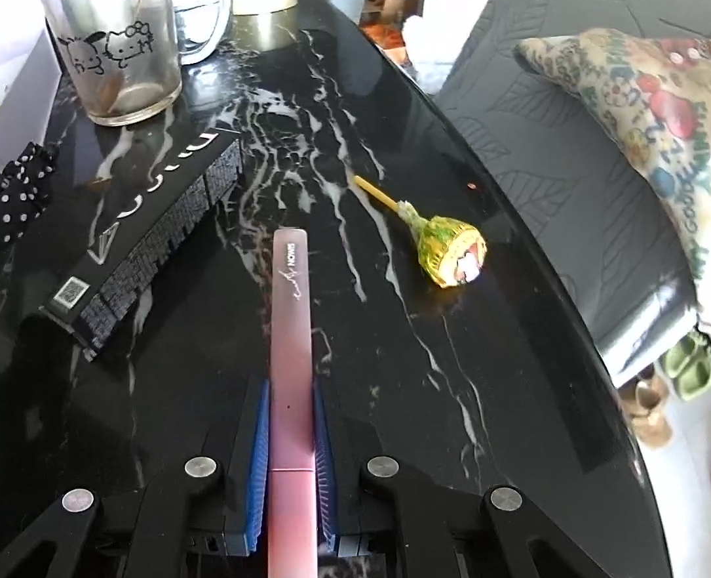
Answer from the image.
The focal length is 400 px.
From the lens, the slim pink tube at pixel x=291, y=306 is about 13.5 cm away.
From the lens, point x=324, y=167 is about 20.4 cm away.
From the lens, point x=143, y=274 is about 14.3 cm away.
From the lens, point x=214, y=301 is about 15.1 cm away.
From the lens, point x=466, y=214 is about 19.3 cm away.
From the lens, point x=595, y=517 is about 11.3 cm away.
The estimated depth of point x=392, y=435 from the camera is 12.8 cm.
